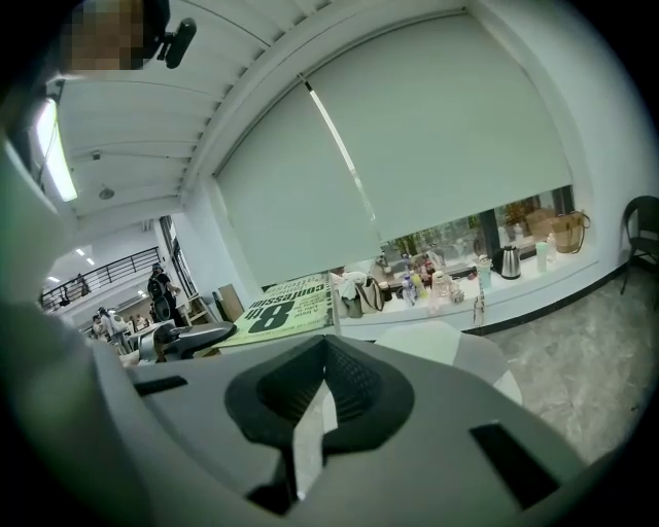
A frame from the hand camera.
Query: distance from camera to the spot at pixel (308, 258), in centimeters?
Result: 149.4 centimeters
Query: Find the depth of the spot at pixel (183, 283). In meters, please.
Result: 2.827 meters
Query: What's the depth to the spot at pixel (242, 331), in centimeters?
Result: 18.2 centimeters
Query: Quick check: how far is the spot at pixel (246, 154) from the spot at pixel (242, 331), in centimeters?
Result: 199.9 centimeters
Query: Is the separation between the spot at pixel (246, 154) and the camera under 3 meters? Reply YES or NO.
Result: YES
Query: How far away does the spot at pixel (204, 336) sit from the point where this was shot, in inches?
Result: 6.3 inches
